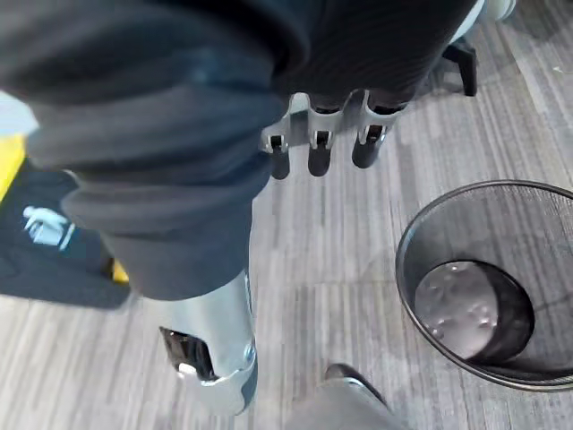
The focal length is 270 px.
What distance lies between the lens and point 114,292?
797 millimetres

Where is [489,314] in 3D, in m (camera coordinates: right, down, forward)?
(0.355, 0.152, 0.462)

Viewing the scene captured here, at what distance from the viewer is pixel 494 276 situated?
48.3 cm

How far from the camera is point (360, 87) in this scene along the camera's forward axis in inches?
2.39

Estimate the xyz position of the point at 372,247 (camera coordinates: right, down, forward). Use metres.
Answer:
(0.198, 0.047, 0.584)

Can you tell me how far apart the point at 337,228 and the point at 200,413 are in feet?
1.66

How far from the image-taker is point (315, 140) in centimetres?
14.8

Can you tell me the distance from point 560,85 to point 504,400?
64.3cm

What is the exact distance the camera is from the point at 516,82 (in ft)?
1.99

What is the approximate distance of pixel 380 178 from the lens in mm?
645

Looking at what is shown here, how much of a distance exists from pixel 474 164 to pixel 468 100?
0.18m

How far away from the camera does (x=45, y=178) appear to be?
0.59 m

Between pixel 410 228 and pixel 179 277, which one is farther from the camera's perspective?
pixel 410 228

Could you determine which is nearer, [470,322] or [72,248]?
[470,322]

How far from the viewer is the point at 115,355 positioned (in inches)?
29.19

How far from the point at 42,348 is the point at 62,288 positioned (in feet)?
1.34

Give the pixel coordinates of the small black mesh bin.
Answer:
(489,287)

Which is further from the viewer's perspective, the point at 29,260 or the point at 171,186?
the point at 29,260
